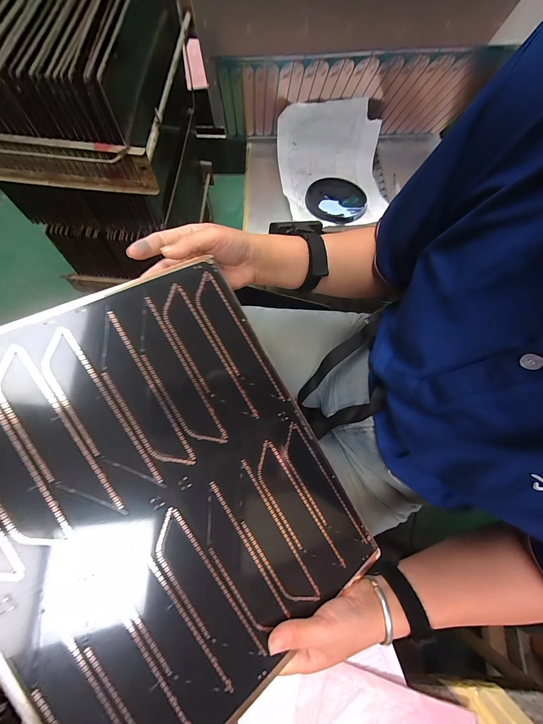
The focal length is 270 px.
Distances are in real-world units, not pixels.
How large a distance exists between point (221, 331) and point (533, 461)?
47.5 cm

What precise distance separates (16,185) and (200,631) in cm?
85.2

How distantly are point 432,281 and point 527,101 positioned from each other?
0.348ft

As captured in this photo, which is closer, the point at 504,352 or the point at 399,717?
the point at 504,352

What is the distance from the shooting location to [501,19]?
494mm

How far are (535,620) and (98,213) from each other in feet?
3.222

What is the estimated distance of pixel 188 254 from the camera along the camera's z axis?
29.0cm

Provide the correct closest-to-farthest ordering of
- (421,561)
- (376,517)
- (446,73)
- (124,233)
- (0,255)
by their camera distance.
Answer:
(421,561) → (376,517) → (446,73) → (124,233) → (0,255)

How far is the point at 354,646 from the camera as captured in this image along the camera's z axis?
23.8cm

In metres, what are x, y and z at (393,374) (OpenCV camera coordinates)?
(0.132, 0.018, 0.303)

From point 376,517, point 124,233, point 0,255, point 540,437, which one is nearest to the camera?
point 540,437

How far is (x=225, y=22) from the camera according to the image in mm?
472

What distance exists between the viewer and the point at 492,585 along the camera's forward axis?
0.870 ft

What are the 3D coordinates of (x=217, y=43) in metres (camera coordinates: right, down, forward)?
(-0.092, -0.523, 0.497)

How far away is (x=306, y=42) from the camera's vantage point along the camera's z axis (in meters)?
0.565

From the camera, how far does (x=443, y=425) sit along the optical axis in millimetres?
249

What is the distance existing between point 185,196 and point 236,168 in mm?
325

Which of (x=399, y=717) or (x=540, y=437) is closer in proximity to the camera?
(x=540, y=437)

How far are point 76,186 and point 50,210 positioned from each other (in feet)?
0.421

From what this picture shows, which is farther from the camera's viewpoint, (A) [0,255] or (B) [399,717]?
(A) [0,255]

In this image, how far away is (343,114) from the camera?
0.571 m

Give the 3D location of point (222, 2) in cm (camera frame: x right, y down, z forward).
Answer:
(-7.4, -52.0, 44.4)

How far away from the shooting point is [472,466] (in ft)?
0.743
